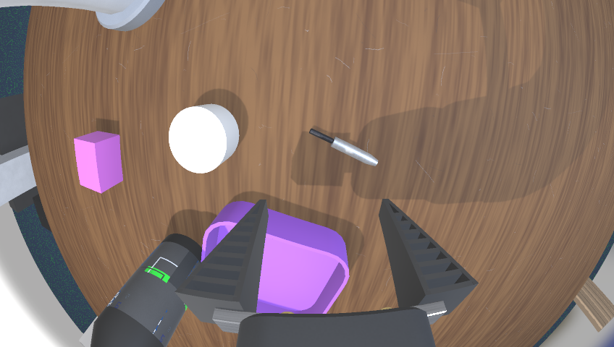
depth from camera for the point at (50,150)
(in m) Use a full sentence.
The point at (50,150) appears at a camera distance of 0.188 m.
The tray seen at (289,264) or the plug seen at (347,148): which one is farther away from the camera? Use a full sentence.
Out of the tray seen at (289,264) and the plug seen at (347,148), the one further from the camera is the tray.
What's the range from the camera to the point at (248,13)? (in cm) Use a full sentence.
From the lens, the point at (248,13) is about 13.9 cm away.
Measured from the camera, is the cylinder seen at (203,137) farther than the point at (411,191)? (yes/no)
no
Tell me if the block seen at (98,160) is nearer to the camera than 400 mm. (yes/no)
yes
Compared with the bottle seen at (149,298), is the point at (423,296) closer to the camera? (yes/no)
yes
